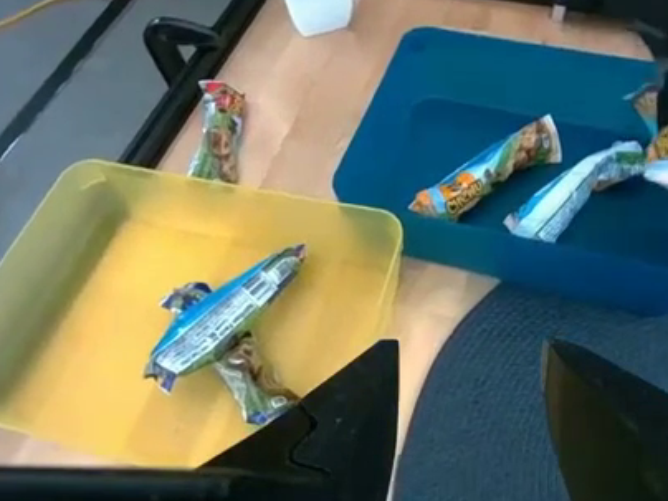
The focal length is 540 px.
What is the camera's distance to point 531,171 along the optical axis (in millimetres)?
424

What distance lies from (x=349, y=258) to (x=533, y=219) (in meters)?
0.139

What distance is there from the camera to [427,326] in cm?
37.6

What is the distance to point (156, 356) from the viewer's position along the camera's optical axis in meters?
0.353

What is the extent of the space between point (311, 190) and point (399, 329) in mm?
146

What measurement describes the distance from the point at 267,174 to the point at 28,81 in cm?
194.9

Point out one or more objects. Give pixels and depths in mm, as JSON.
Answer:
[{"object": "brown-green bar", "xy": [252, 377], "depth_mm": 348}, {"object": "blue-white bar", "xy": [229, 303], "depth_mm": 371}]

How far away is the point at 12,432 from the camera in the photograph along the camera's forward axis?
1.271 ft

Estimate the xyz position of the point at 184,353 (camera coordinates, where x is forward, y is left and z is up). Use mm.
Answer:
(355, 94, -66)

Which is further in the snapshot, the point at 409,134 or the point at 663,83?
the point at 409,134

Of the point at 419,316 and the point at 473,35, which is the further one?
the point at 473,35

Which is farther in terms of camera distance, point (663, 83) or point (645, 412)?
point (663, 83)

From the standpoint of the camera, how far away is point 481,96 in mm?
467

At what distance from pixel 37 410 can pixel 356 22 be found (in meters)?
0.450

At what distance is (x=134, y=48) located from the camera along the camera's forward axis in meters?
2.068

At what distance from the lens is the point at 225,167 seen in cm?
47.0

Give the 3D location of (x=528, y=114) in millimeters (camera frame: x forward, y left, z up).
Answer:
(458, -172, 120)

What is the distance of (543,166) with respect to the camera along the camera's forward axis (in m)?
0.425
